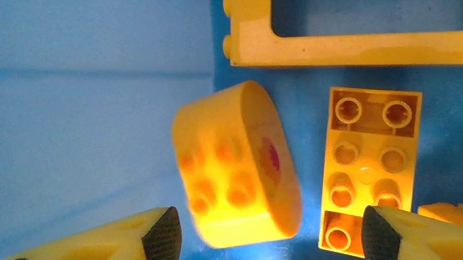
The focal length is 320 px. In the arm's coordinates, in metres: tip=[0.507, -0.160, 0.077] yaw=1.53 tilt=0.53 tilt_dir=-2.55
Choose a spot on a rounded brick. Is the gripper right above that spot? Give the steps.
Rounded brick: at (237, 167)
Going straight down, the gripper lands at: (291, 196)
Offset right in the picture ≈ -0.016 m
Offset up in the picture ≈ 0.013 m
Picture right, in the arm's axes = (cos(yaw), sin(yaw)) = (cos(1.53), sin(1.53)) = (0.041, 0.999)
Picture up, in the arm's axes = (-sin(yaw), cos(yaw)) = (-0.999, 0.041)
Move = offset right × picture right + offset up × picture up = -0.016 × (0.041, 0.999) + 0.013 × (-0.999, 0.041) = (-0.014, -0.015) m
New position = tip + move = (0.507, -0.160) + (-0.014, -0.015) = (0.493, -0.175) m
Length of the move = √((-0.014)² + (-0.015)²) = 0.021 m
Lined up (within 0.02 m)? 0.021 ≥ 0.02, so no
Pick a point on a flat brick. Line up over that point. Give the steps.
Flat brick: at (367, 169)
Going straight down, the gripper lands at: (291, 196)
Offset right in the picture ≈ 0.027 m
Offset up in the picture ≈ 0.011 m
Picture right, in the arm's axes = (cos(yaw), sin(yaw)) = (cos(1.53), sin(1.53)) = (0.041, 0.999)
Picture up, in the arm's axes = (-sin(yaw), cos(yaw)) = (-0.999, 0.041)
Move = offset right × picture right + offset up × picture up = 0.027 × (0.041, 0.999) + 0.011 × (-0.999, 0.041) = (-0.010, 0.027) m
New position = tip + move = (0.507, -0.160) + (-0.010, 0.027) = (0.497, -0.133) m
Length of the move = √((-0.010)² + 0.027²) = 0.029 m
Lined up to begin with (within 0.02 m)? 0.029 ≥ 0.02, so no
